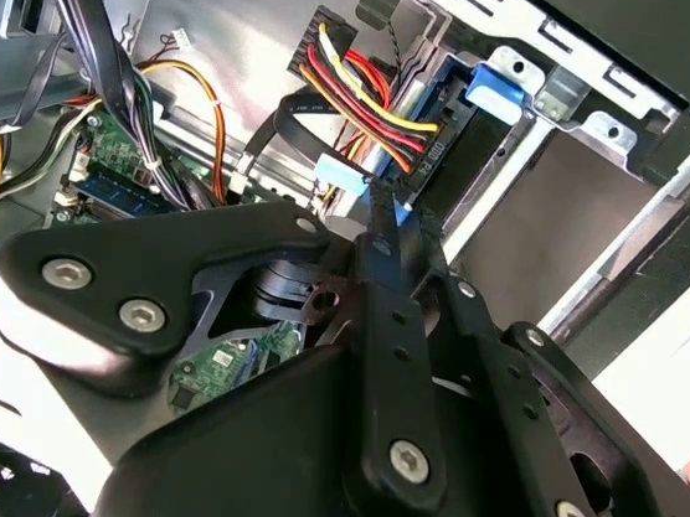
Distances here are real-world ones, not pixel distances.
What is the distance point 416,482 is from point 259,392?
0.026 metres

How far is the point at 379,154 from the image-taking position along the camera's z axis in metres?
0.164

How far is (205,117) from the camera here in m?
0.307

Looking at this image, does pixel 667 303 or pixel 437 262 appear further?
pixel 667 303

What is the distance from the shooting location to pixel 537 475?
6.9 cm

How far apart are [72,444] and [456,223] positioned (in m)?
0.131

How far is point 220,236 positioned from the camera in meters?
0.094

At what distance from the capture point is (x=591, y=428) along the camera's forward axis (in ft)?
0.316

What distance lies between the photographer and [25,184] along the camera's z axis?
1.029 feet

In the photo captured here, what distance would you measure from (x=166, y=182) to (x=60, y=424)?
19.7 centimetres

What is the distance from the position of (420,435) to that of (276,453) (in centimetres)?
2.0

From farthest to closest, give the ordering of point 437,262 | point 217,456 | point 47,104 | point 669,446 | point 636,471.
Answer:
1. point 669,446
2. point 47,104
3. point 437,262
4. point 636,471
5. point 217,456

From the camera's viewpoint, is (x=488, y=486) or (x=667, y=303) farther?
(x=667, y=303)

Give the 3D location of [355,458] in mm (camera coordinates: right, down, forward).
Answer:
(1, 26, 64)

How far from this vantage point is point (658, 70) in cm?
12.3

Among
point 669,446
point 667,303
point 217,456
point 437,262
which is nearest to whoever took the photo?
point 217,456

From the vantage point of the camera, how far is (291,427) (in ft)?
0.230

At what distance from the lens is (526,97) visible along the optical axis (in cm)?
14.4

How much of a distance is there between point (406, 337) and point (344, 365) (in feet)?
0.040

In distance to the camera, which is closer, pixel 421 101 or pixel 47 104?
pixel 421 101

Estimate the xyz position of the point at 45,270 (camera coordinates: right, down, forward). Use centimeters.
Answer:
(-4.2, 0.2, 7.0)

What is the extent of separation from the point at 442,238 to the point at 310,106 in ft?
0.245

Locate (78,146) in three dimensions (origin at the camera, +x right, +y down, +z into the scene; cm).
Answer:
(-16.4, -6.9, 30.6)
